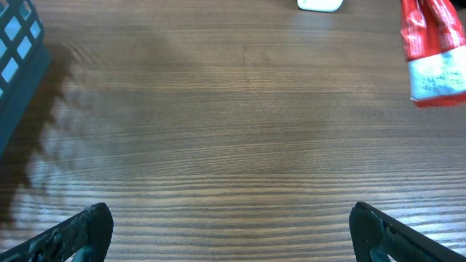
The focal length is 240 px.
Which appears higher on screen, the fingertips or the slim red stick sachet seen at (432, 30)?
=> the slim red stick sachet seen at (432, 30)
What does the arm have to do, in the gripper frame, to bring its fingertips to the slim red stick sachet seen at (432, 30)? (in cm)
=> right: 11.9 centimeters; up: 6.5 centimeters; forward: 8.0 centimeters
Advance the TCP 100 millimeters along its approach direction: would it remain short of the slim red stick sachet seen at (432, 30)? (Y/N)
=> N
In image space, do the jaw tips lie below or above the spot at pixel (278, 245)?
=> above
